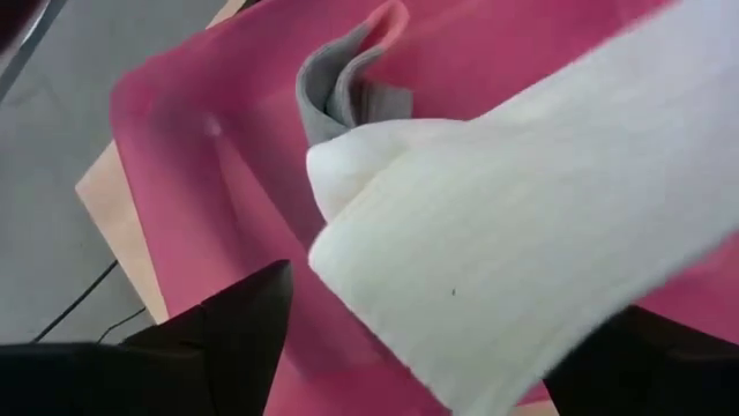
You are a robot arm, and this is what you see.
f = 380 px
camera to the surface at (54, 19) distance pls
Write numbers in words. Answer: one hundred fifty-six centimetres
How far away does the surface at (178, 71) sit from the point where this was shot? Write numbers in words. Answer: nineteen centimetres
How far is the surface at (90, 260) from where the picture was taken? Write numbers in words. Answer: one hundred fifty-nine centimetres
Depth estimate for the surface at (64, 126), please. Write numbers in words. Answer: one hundred fifty-nine centimetres
Can you tell how far the surface at (187, 134) is from the camera? Write numbers in words. Answer: twenty-two centimetres
Estimate the distance from the camera to the surface at (58, 154). Write numbers in words. Answer: one hundred sixty-one centimetres
What's the camera depth reading for the surface at (158, 329)? Write numbers in words. Answer: seven centimetres
Estimate, in the real 3D scene, the distance from the surface at (158, 329) to the surface at (187, 134). Write numbers in words. Answer: nineteen centimetres
